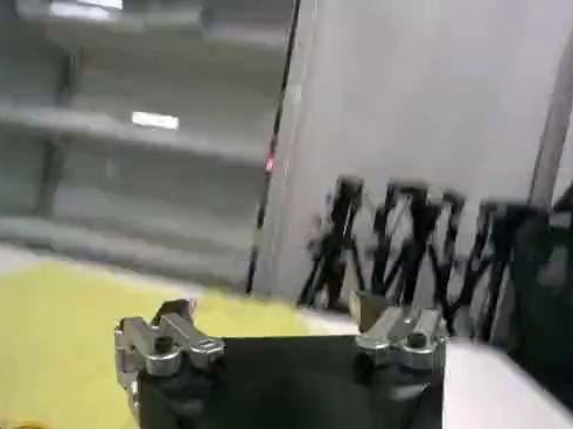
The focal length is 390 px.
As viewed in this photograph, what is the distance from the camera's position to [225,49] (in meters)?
1.473

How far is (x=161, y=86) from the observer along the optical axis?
1.498m

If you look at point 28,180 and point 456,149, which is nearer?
point 28,180

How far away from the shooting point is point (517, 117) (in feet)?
5.270

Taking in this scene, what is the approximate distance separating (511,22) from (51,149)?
6.114ft

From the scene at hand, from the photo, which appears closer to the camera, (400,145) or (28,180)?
(28,180)

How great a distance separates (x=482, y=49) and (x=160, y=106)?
1.296 metres

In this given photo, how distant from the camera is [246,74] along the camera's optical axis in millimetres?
1467

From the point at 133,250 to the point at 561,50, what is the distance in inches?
73.44

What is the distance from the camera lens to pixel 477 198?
64.88 inches

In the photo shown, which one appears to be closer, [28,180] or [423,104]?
[28,180]

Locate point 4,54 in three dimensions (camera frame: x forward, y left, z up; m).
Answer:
(1.188, 0.902, 0.512)

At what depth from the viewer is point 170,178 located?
5.049ft

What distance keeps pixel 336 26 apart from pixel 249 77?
1.409 ft

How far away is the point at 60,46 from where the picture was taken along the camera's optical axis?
1.441m

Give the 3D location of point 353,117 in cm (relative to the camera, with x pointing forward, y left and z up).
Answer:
(163.5, -27.5, 40.6)

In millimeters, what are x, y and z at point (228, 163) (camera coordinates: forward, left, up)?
(1523, 232, 200)

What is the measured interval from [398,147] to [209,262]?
92.2cm

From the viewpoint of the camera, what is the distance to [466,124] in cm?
161.9

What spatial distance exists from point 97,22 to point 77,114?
366mm

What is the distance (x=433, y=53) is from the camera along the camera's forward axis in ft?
5.182
